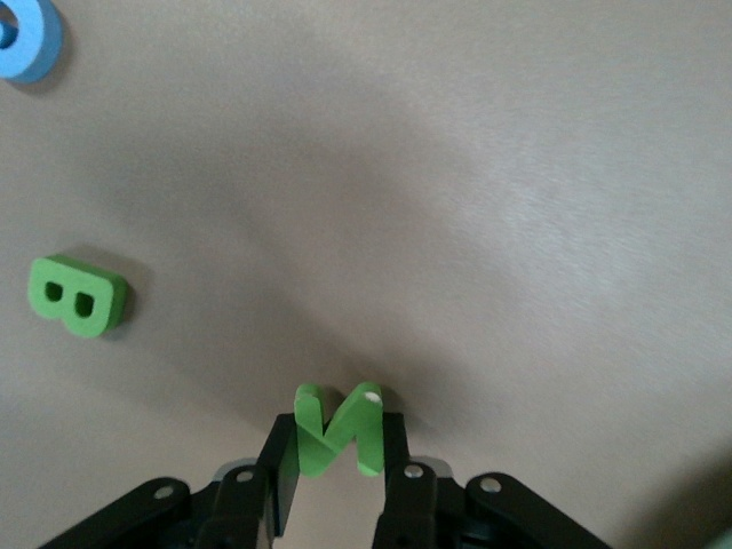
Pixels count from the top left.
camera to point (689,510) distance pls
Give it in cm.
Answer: 16.1 centimetres
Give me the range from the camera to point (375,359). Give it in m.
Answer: 0.159 metres
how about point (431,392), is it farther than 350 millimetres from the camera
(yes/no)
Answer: No
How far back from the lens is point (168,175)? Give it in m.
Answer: 0.151 metres
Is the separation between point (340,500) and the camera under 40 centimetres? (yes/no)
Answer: Yes
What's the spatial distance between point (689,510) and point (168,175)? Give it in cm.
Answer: 22.2 centimetres
